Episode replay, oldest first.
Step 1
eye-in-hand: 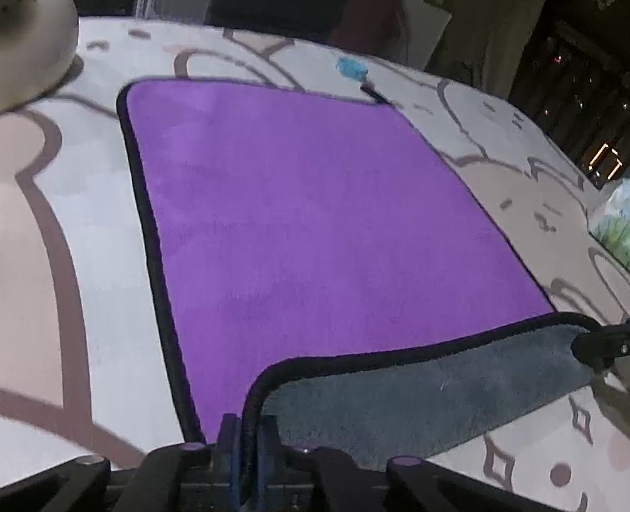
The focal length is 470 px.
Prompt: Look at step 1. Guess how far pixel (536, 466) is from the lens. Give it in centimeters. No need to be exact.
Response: Maybe 23 cm.

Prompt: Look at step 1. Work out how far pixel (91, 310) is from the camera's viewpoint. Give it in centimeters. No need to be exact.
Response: 19 cm or so.

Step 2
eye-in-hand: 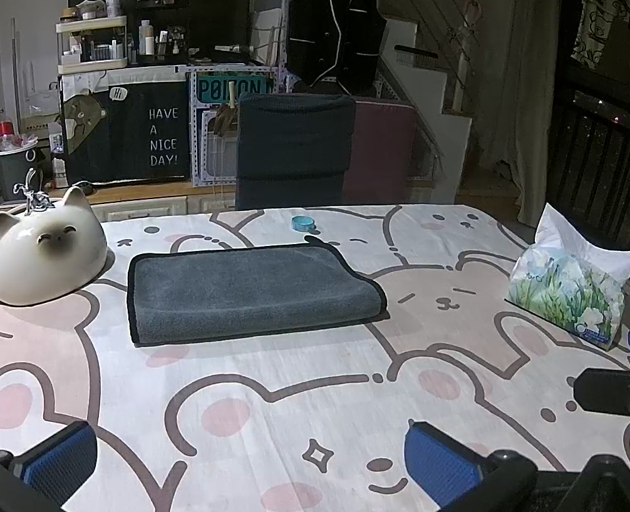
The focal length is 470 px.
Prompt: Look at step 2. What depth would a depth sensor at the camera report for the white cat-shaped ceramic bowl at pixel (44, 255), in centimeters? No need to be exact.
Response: 50 cm or so.

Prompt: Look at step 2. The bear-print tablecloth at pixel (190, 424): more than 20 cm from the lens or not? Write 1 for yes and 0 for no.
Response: 1

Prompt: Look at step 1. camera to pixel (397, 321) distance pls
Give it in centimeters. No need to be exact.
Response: Around 25 cm.

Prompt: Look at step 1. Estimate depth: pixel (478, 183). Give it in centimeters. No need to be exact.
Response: About 45 cm.

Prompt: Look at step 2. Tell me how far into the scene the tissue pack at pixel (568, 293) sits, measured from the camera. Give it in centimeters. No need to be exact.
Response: It's about 58 cm away.

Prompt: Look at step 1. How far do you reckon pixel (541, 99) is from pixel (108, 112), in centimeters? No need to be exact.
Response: 313 cm or so.

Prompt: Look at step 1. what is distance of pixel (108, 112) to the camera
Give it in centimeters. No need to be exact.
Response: I'd say 30 cm.

